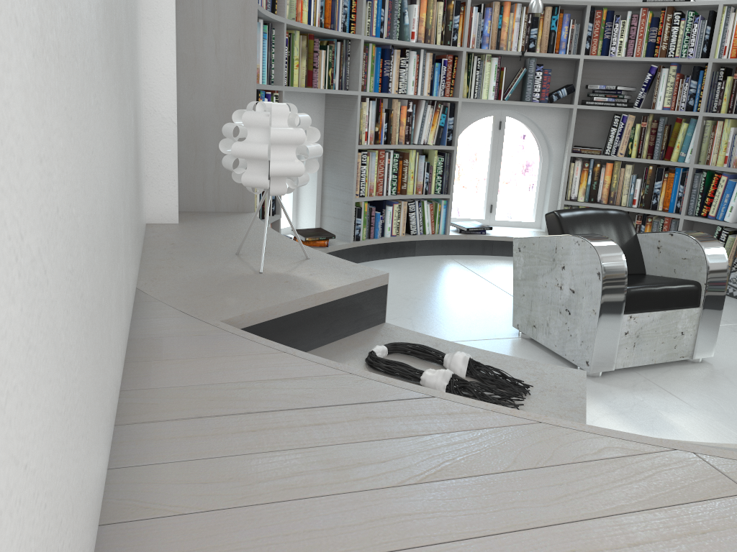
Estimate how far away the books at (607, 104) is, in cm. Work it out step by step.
Endpoints: (581, 102), (633, 105)
True size ≈ 42.2 cm
Size in the image = √((633 - 581)² + (105 - 102)²) = 52 px
Focal length ≈ 640 px
Distance from the camera = focal length · true size / size in the image = 640 · 42.2 / 52 = 519.4 cm
